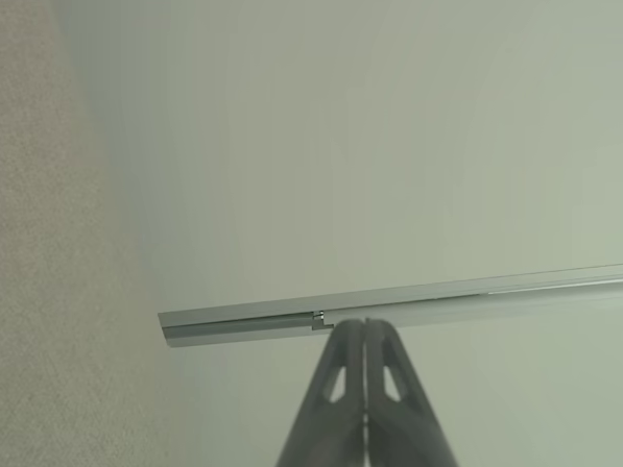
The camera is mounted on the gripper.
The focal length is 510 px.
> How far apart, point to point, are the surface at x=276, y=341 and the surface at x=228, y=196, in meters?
Best guess: 0.247 m.
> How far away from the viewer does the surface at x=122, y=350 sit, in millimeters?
Its depth is about 359 mm.
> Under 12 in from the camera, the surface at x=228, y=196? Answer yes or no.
no
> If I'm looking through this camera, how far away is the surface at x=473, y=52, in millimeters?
Around 639 mm.
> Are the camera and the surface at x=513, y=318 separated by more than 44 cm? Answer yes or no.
yes
